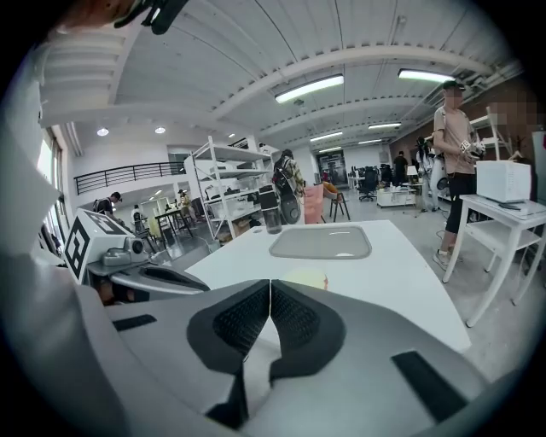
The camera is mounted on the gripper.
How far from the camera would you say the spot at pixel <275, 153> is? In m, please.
Depth: 5.462 m.

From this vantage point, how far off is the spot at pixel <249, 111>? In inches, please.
I'd say 103.7 in.

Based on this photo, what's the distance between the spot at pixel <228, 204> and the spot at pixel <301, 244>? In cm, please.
About 177.7 cm, straight-line.

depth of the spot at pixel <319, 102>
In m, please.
About 2.576 m.

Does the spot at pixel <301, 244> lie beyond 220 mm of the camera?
yes

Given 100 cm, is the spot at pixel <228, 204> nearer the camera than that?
no

